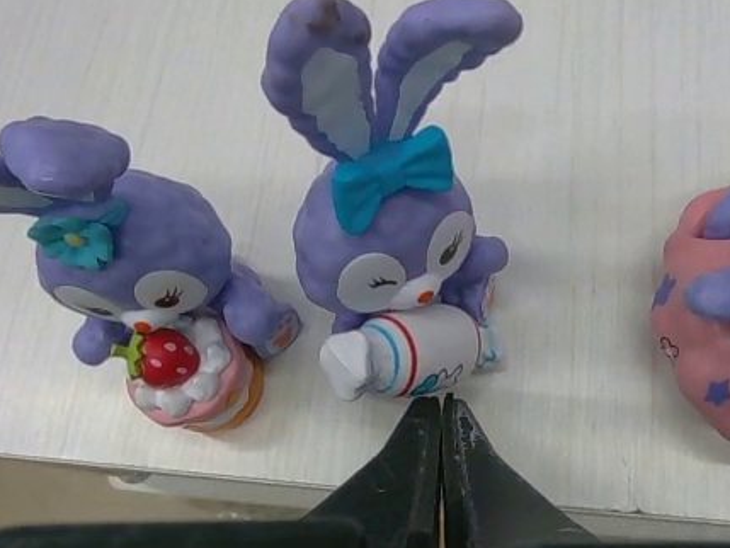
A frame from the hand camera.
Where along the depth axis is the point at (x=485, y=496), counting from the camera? around 8.5 centimeters
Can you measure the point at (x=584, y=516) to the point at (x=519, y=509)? around 6.9 centimeters
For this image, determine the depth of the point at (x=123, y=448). around 17.0 centimeters
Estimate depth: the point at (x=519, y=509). around 8.0 centimeters
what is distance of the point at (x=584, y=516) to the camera around 13.8 centimeters
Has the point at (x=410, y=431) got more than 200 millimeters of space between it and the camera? no
